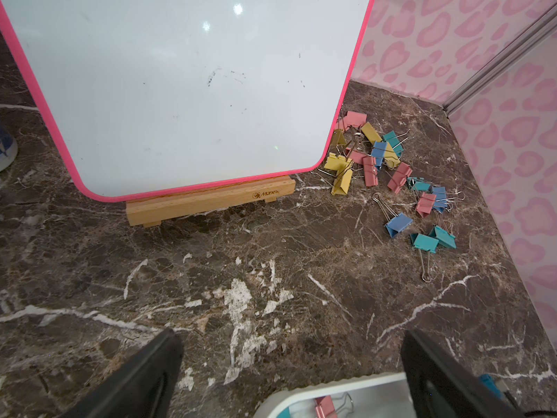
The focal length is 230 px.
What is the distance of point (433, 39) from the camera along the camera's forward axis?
527mm

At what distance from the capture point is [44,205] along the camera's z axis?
26.5 cm

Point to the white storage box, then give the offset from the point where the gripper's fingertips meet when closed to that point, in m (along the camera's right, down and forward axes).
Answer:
[326, 389], offset (0.041, 0.111, 0.127)

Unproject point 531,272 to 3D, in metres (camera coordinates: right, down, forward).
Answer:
(0.625, 0.146, 0.538)

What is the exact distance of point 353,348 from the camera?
12.24 inches

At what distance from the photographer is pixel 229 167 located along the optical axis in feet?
0.891

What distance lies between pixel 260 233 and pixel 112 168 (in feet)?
0.590

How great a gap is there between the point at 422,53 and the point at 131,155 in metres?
0.672

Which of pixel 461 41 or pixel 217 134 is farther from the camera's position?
pixel 461 41

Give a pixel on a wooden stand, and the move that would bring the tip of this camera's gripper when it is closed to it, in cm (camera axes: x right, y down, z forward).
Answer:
(211, 202), offset (-8.1, -5.6, 17.4)

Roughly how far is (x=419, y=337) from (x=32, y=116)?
0.430 meters

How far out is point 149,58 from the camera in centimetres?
18.1

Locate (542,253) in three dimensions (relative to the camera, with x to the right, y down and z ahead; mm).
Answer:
(632, 100, 521)

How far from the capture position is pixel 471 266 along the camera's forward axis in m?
0.451

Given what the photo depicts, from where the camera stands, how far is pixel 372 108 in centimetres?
54.1

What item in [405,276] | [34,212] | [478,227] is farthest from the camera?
[478,227]

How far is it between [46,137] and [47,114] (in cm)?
15.7

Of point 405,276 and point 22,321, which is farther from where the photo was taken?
point 405,276

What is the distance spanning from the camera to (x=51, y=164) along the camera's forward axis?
28.1cm
